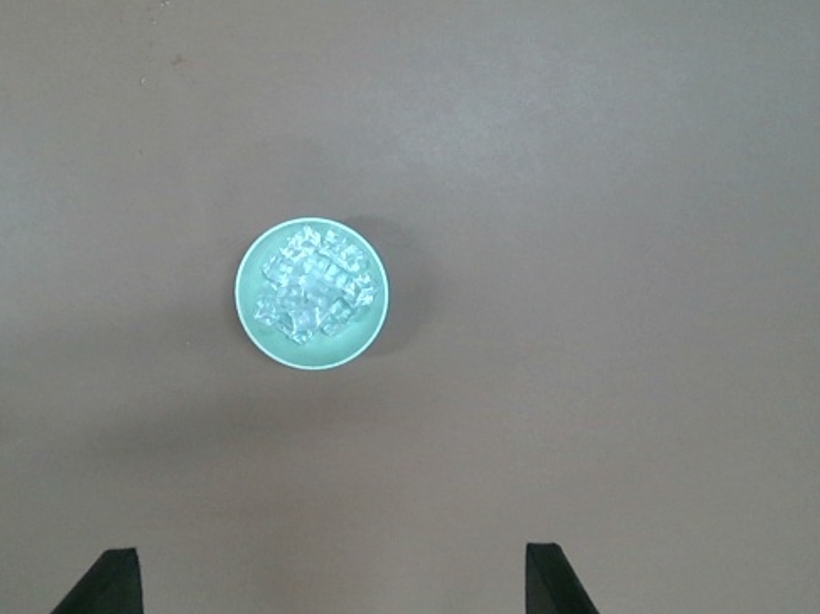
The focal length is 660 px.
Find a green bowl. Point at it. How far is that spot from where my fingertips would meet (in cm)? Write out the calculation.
Where the fingertips would meet: at (333, 557), depth ≈ 16.4 cm
Green bowl: at (326, 351), depth ≈ 59.8 cm
Ahead = object depth - fingertip depth = 59.8 - 16.4 = 43.4 cm
Right of the fingertips ≈ -3.5 cm
Down from the fingertips ≈ -3.1 cm
Total distance = √(ahead² + right² + down²) = √(43.4² + (-3.5)² + (-3.1)²) = 43.7 cm
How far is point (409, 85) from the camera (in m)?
0.589
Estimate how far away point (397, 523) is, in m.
0.667
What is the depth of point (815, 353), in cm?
62.7
